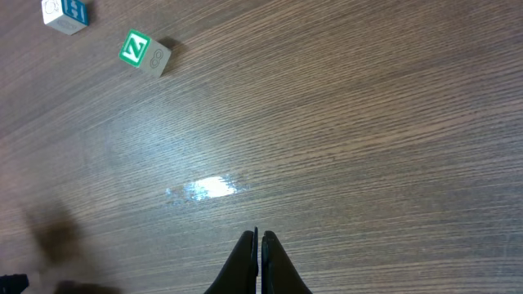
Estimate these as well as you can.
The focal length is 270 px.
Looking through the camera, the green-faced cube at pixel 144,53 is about 25 cm away.
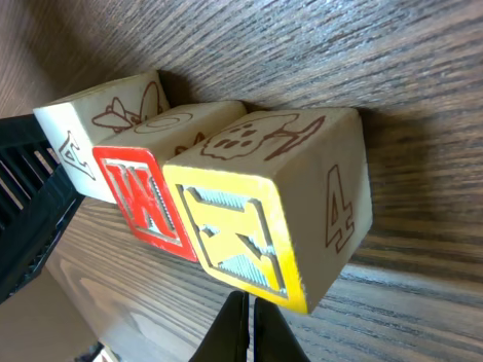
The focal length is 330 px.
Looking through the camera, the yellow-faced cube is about 5 cm away.
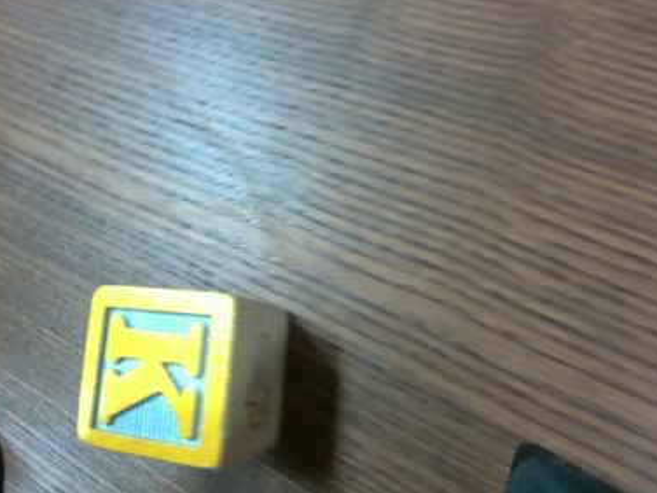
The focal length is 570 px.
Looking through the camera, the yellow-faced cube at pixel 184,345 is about 10 cm away.
